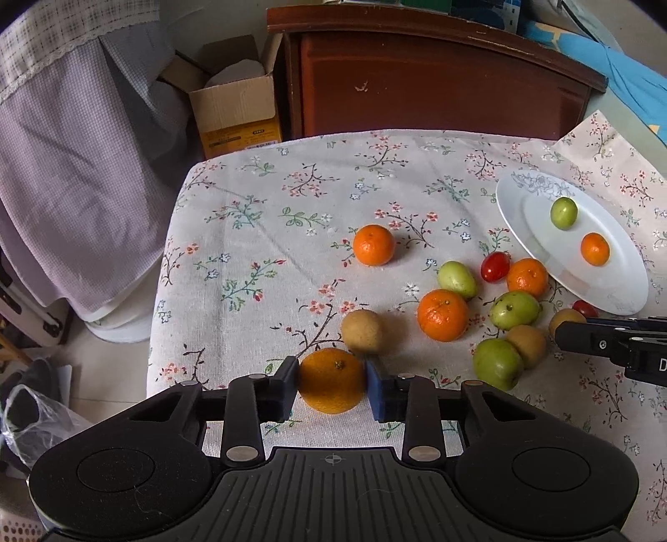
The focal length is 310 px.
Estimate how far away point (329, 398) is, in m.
0.135
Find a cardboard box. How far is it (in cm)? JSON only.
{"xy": [236, 109], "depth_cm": 38.5}
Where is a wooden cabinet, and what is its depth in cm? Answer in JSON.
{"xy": [438, 79], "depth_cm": 28.7}
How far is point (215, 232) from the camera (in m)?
0.247
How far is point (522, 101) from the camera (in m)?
0.312
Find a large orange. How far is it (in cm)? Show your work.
Location: (332, 380)
Opposite edges: (330, 414), (334, 347)
Apparent size = √((334 - 330)² + (414 - 347)²) = 67 px
Real size ≈ 3.2 cm
Depth = focal length × real size / apparent size = 310 × 3.2 / 67 = 14.8 cm
